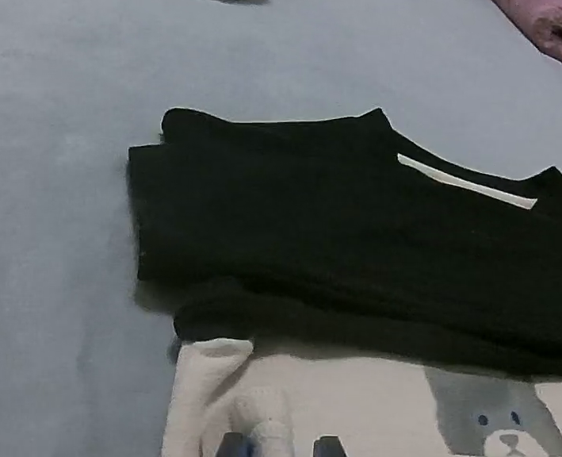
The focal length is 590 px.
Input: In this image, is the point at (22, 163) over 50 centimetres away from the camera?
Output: No.
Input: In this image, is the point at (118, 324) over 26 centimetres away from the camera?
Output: No.
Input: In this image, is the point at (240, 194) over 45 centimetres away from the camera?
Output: No.
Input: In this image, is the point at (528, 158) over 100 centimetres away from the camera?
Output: No.
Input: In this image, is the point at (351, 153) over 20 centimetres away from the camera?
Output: Yes.
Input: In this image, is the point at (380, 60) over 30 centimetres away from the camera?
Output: Yes.
